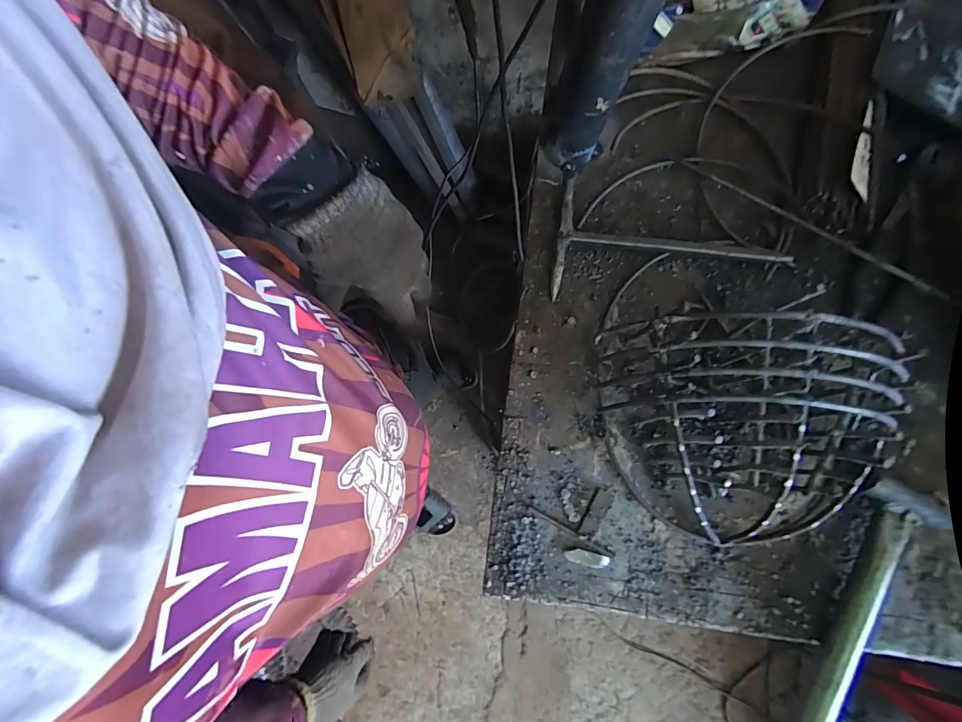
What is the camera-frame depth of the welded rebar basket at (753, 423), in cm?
33.5
